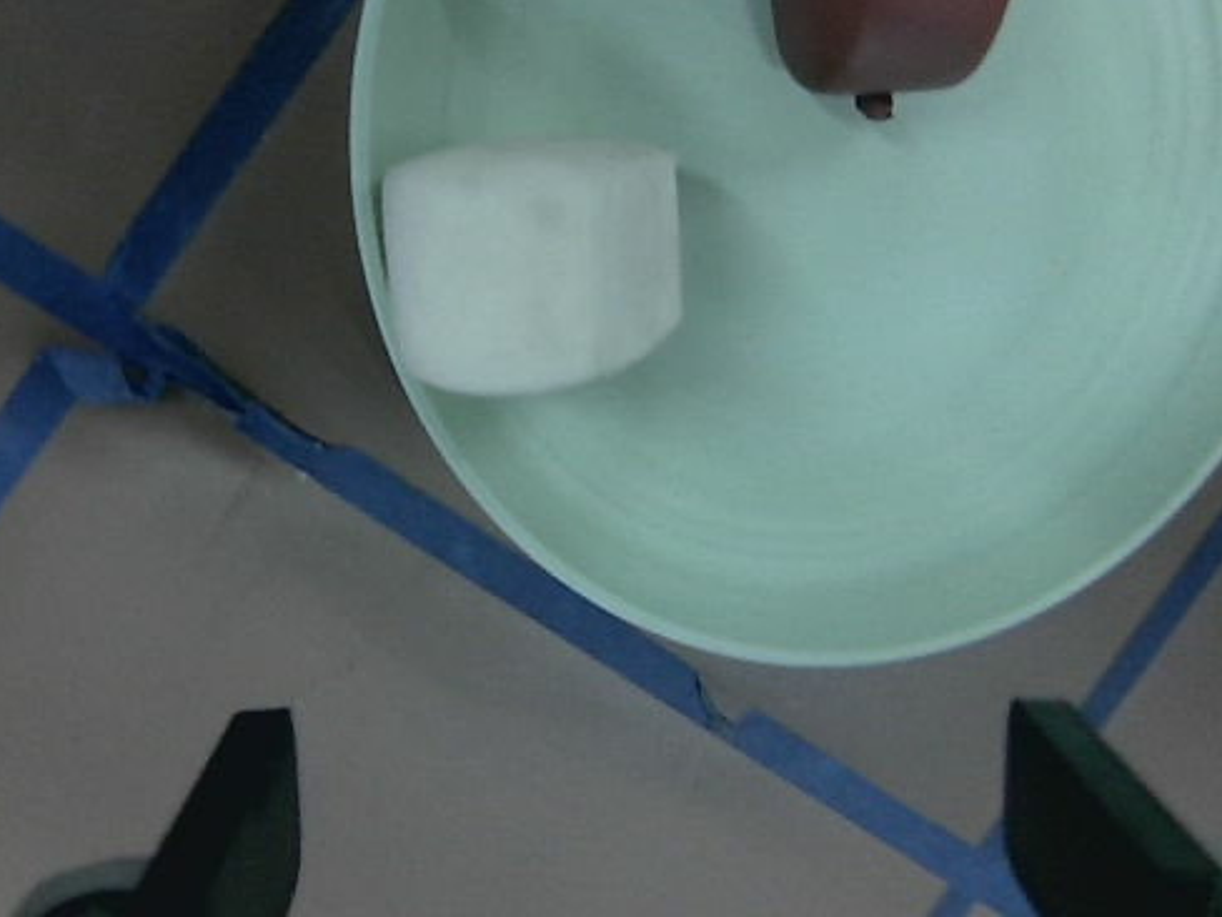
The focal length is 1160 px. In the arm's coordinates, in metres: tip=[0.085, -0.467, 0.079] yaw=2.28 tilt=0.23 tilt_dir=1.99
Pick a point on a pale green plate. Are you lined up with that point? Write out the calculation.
Pale green plate: at (987, 321)
Where the gripper would land: (562, 593)
Offset right in the image ≈ 0.100 m
Offset up in the image ≈ 0.038 m
Image right, in the arm's axes = (cos(yaw), sin(yaw)) = (cos(2.28), sin(2.28)) = (-0.651, 0.759)
Image up, in the arm's axes = (-sin(yaw), cos(yaw)) = (-0.759, -0.651)
Move = offset right × image right + offset up × image up = 0.100 × (-0.651, 0.759) + 0.038 × (-0.759, -0.651) = (-0.094, 0.051) m
New position = tip + move = (0.085, -0.467) + (-0.094, 0.051) = (-0.009, -0.416) m
Length of the move = √((-0.094)² + 0.051²) = 0.107 m
Lined up (within 0.02 m)? 0.107 ≥ 0.02, so no
